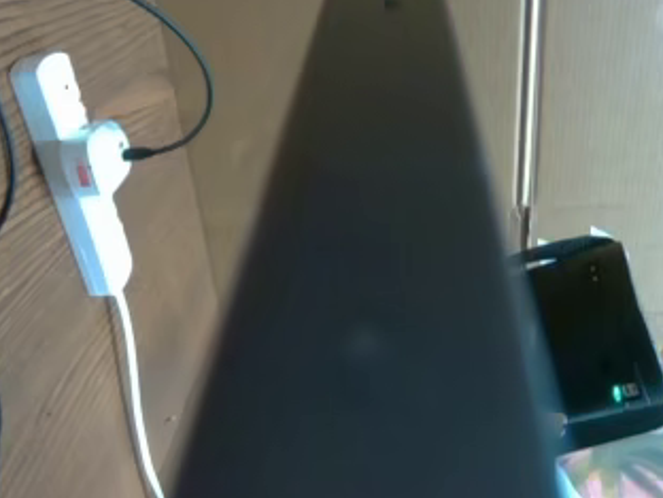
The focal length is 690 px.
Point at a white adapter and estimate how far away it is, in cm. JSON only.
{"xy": [77, 145], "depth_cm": 53.3}
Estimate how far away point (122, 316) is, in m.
0.666
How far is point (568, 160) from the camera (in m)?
0.888
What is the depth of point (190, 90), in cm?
87.4
